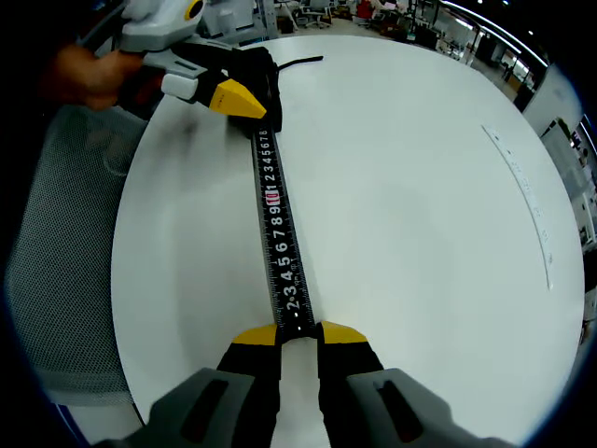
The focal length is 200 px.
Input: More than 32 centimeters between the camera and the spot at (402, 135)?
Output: No.
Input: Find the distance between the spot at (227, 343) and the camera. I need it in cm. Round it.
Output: 12 centimeters.
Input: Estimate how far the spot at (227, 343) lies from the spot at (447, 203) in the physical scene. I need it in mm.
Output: 223 millimeters.
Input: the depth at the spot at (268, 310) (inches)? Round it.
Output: 5 inches.
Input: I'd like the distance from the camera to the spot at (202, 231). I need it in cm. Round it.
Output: 15 centimeters.
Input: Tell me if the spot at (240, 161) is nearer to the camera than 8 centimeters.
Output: No.
